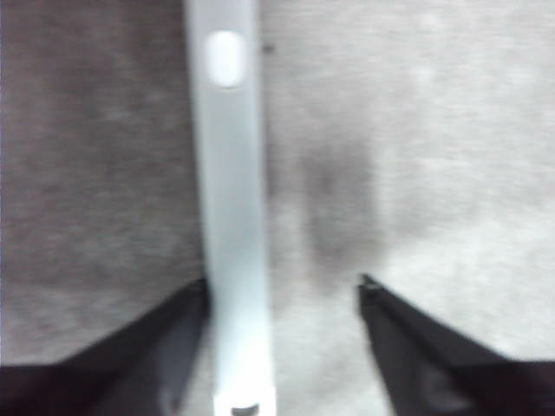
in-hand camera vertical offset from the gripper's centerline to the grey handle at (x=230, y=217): 2.7 cm up
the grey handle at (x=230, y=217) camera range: 12.1 cm
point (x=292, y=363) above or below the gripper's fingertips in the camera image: below
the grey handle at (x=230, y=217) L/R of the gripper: left
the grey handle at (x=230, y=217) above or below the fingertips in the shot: above
